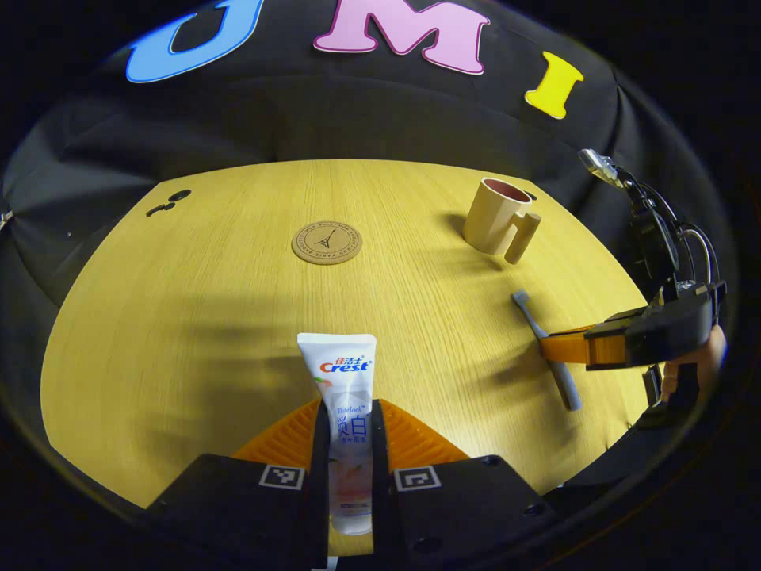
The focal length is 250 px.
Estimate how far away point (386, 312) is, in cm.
25.4
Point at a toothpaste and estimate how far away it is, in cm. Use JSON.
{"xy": [342, 381], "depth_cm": 12.1}
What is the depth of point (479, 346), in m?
0.228
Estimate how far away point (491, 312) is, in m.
0.256
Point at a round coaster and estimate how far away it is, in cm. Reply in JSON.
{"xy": [326, 242], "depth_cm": 32.1}
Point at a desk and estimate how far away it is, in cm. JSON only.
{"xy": [204, 316], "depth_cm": 23.3}
